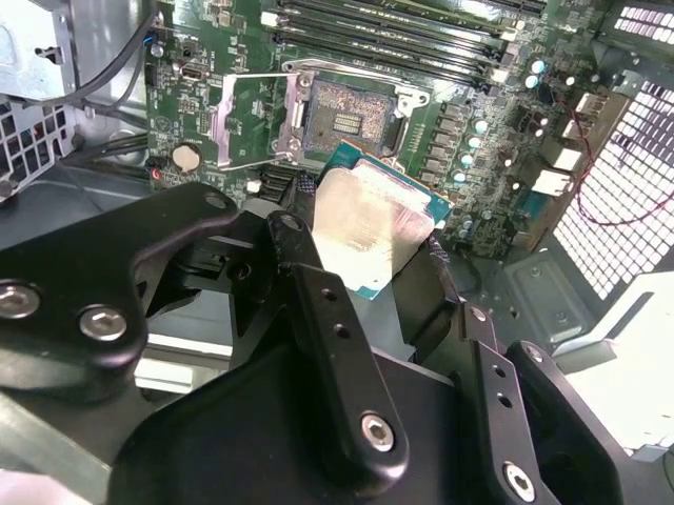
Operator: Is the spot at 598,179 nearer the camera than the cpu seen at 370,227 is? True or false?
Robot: False.
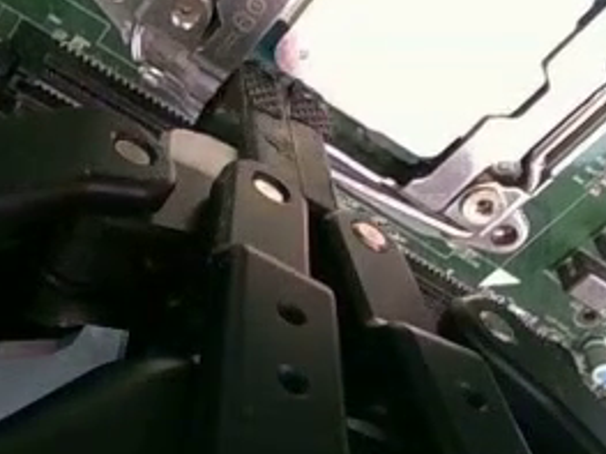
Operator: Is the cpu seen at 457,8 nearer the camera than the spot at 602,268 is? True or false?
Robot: True.
